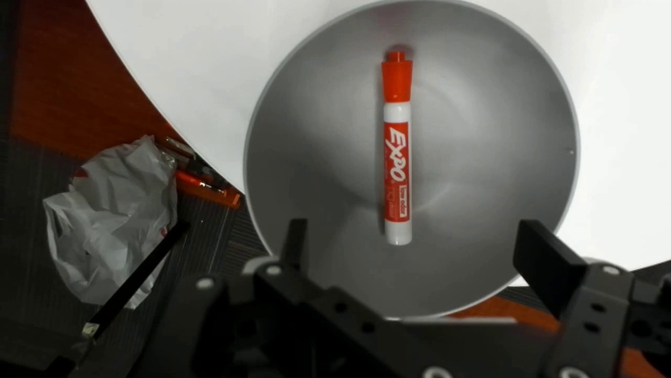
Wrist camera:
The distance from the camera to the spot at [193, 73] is 9.3 in.
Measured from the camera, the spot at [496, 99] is 9.0 in away.
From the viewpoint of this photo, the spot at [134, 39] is 8.9 in away.
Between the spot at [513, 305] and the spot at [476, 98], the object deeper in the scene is the spot at [513, 305].
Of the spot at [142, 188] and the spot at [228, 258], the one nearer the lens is the spot at [142, 188].
